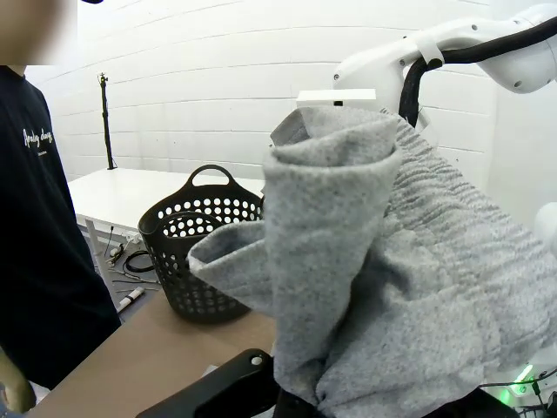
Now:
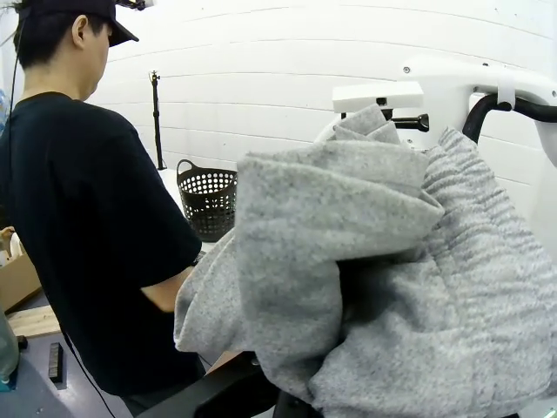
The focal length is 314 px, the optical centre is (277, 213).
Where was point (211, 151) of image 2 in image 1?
[162, 150]
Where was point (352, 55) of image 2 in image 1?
[288, 42]
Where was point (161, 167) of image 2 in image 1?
[112, 167]
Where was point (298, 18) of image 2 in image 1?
[237, 13]
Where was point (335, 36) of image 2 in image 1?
[272, 26]
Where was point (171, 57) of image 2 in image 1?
[122, 63]
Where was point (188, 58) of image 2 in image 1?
[137, 63]
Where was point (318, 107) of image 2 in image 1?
[260, 96]
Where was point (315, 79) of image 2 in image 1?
[255, 69]
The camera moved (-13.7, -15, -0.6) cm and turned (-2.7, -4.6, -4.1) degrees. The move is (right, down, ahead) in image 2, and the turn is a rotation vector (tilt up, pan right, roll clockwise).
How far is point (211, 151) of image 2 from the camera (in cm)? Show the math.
In image 1: (162, 150)
Lens distortion: too large to triangulate
Depth by eye ≈ 202.4 cm
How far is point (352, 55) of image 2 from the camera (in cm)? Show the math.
In image 1: (288, 42)
Lens distortion: too large to triangulate
Depth by eye ≈ 144.4 cm
